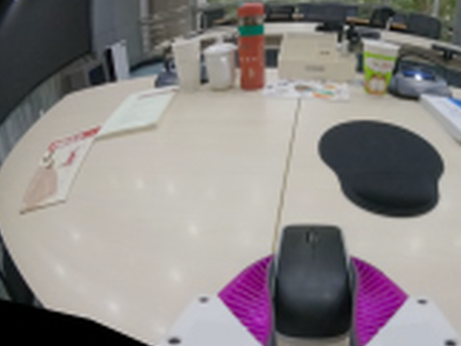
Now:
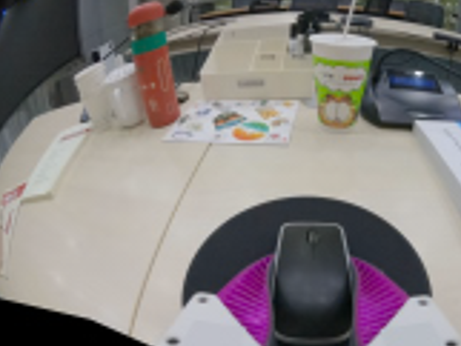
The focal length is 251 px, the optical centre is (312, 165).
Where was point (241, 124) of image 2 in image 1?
[315, 91]
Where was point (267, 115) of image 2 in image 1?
[330, 87]
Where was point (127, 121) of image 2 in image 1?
[222, 84]
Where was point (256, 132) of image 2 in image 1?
[327, 95]
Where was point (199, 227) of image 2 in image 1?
[315, 130]
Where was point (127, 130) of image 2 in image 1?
[219, 91]
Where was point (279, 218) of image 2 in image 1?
[360, 127]
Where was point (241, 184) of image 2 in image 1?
[332, 115]
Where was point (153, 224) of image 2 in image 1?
[283, 130]
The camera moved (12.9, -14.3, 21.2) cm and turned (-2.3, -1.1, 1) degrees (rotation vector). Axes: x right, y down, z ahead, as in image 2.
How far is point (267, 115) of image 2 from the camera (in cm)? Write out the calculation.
In image 1: (330, 87)
Lens distortion: small
Without the rotation = (330, 87) rotated by (2.3, 1.1, -1) degrees = (334, 75)
Parallax in x = 334 − 267 = 67 px
Pixels from centre = 334 − 312 = 22 px
Depth = (focal length × move right − pixels from centre × move ahead) ÷ parallax = (251 × 12.9 − 22 × 21.2) ÷ 67 = (3237.9 − 466.4) ÷ 67 = 2771.5 ÷ 67 = 41.4 cm
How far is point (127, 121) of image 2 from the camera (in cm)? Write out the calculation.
In image 1: (222, 84)
Lens distortion: too large to triangulate
Estimated depth ≈ 37.1 cm
